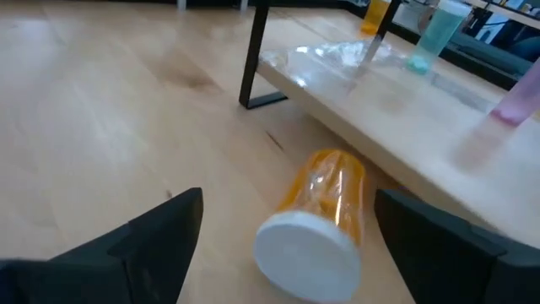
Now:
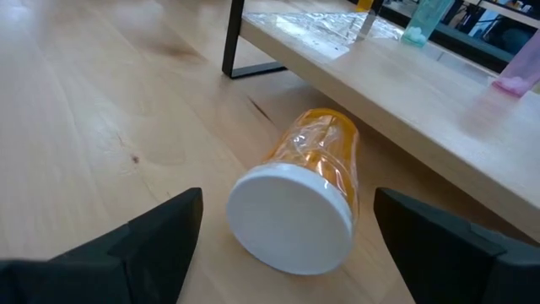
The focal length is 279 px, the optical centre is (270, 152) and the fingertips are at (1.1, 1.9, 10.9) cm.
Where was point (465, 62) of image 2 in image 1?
[467, 89]
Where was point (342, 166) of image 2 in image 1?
[351, 209]
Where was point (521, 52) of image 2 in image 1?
[523, 81]
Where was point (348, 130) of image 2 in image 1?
[355, 171]
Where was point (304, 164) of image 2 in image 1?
[318, 212]
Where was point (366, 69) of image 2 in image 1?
[367, 104]
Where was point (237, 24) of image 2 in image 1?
[254, 63]
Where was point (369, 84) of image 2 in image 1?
[370, 121]
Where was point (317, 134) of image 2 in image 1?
[329, 179]
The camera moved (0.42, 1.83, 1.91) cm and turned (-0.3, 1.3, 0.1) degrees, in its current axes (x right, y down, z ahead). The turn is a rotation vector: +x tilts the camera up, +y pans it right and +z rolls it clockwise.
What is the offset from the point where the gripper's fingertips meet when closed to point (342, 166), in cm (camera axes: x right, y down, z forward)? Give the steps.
Match in image 1: (351, 209)
Lens distortion: small
Without the rotation = (351, 209) rotated by (0.3, -1.3, -0.1) degrees = (344, 207)
Parallax in y = 207 − 166 = 41 px
Pixels from centre = 207 − 152 = 55 px
Depth = (focal length × move down − pixels from centre × move ahead) ÷ parallax = (279 × 1.83 − 55 × 1.91) ÷ 41 = (510.57 − 105.05) ÷ 41 = 405.52 ÷ 41 = 9.9 cm
Right of the camera = (x − centre x) × depth ÷ focal length = (342 − 270) × 9.9 ÷ 279 = 2.6 cm
Down from the camera = (y − centre y) × depth ÷ focal length = (166 − 152) × 9.9 ÷ 279 = 0.5 cm
From the fingertips = (right, down, depth) − fingertips = (2.6, 0.5, 9.9) − (1.1, 1.9, 10.9) = (1.5, -1.4, -1.0) cm
Would closing now pinch that exact spot? maybe
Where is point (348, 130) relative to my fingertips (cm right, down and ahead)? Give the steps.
Match in image 1: (355, 171)
Lens distortion: small
Without the rotation = (355, 171) rotated by (0.3, -1.3, -0.1) degrees = (348, 169)
Parallax in y = 169 − 130 = 39 px
Pixels from centre = 169 − 152 = 17 px
Depth = (focal length × move down − pixels from centre × move ahead) ÷ parallax = (279 × 1.83 − 17 × 1.91) ÷ 39 = (510.57 − 32.47) ÷ 39 = 478.1 ÷ 39 = 12.3 cm
Right of the camera = (x − centre x) × depth ÷ focal length = (348 − 270) × 12.3 ÷ 279 = 3.4 cm
Down from the camera = (y − centre y) × depth ÷ focal length = (130 − 152) × 12.3 ÷ 279 = -1.0 cm
From the fingertips = (right, down, depth) − fingertips = (3.4, -1.0, 12.3) − (1.1, 1.9, 10.9) = (2.3, -2.9, 1.4) cm
Would closing now pinch that exact spot? no
